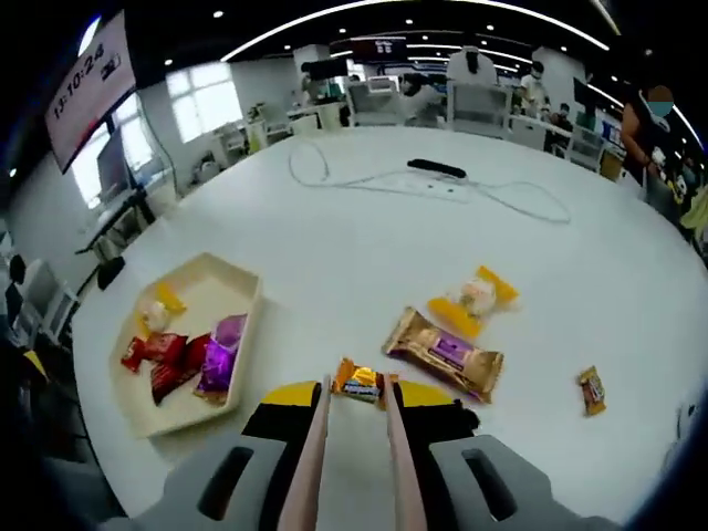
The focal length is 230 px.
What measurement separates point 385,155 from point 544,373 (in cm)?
51.6

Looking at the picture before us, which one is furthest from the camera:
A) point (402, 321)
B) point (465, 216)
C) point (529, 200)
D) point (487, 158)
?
point (487, 158)

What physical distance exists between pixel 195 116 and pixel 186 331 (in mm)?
5128

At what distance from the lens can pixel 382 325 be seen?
18.3cm

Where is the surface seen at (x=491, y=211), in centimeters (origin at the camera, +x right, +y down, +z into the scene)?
(19.0, -8.9, 28.6)

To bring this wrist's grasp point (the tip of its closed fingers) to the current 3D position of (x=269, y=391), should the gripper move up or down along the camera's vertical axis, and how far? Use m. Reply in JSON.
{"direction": "down", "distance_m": 0.032}

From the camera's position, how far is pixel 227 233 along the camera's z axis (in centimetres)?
32.3

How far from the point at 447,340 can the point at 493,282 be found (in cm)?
7.6

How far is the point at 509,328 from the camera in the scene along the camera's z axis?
16.2 cm

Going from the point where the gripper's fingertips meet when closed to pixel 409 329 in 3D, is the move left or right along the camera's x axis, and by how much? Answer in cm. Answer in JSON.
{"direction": "right", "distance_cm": 2.6}

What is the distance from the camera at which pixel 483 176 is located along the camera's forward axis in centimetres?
37.7

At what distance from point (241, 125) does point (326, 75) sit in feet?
5.565

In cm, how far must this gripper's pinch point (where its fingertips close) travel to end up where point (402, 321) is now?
5.5

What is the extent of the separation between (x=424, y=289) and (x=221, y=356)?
178 millimetres

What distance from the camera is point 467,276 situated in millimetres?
209

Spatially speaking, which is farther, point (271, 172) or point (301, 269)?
point (271, 172)

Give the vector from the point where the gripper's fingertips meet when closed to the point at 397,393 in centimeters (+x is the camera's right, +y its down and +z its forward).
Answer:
(0.7, -0.1, -3.2)

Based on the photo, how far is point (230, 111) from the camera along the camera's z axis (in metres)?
3.513

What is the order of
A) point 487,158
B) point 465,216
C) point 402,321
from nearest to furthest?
point 402,321 → point 465,216 → point 487,158

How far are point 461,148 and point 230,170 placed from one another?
707mm

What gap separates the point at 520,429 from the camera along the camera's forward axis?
104mm

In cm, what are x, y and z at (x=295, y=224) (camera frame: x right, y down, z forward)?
(-8.5, -6.9, 30.9)

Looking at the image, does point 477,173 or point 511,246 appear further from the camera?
point 477,173

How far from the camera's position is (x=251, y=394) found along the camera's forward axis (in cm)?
14.8

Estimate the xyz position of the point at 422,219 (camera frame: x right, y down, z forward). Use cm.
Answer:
(8.1, -6.9, 28.3)

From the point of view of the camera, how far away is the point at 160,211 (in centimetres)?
43.3

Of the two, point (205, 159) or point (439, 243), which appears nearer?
point (439, 243)
